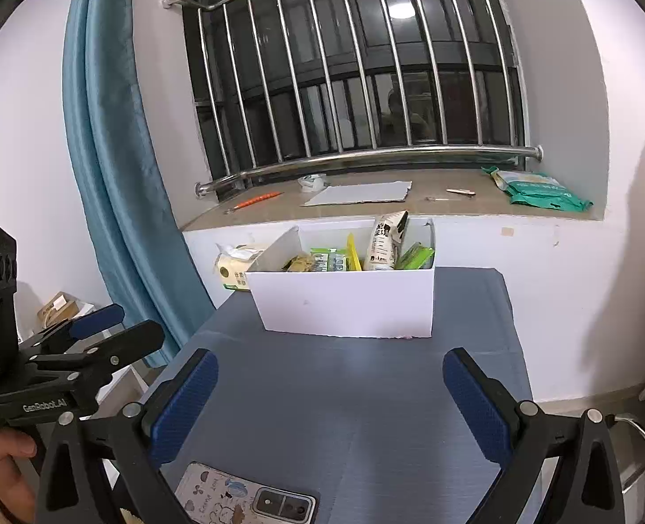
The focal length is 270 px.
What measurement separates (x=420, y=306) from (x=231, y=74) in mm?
1156

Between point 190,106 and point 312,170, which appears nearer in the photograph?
point 190,106

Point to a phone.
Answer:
(244,506)

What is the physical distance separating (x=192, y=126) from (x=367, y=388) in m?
1.020

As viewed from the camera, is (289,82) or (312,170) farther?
(312,170)

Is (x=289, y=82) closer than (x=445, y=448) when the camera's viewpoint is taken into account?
No

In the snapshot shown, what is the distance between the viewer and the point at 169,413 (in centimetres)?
6.6

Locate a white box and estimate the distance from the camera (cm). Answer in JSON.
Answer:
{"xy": [346, 304], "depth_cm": 38.4}

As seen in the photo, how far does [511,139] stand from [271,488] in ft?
3.508

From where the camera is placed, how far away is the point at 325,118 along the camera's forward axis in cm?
93.0

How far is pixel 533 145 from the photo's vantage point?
0.698 meters

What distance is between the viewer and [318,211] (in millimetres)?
646

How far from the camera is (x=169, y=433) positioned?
0.208 ft

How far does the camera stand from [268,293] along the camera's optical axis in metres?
0.416

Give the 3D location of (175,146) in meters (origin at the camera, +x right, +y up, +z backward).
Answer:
(-0.508, 0.404, -0.789)

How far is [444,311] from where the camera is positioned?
1.380ft

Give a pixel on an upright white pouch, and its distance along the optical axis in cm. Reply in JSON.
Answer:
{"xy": [384, 241], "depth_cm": 44.3}

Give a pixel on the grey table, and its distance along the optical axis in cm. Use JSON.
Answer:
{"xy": [355, 419], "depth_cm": 28.2}

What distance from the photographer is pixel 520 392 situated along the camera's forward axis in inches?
9.73

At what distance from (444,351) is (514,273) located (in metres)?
0.310

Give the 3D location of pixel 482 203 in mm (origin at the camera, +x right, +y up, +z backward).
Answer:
(355, 133, -525)
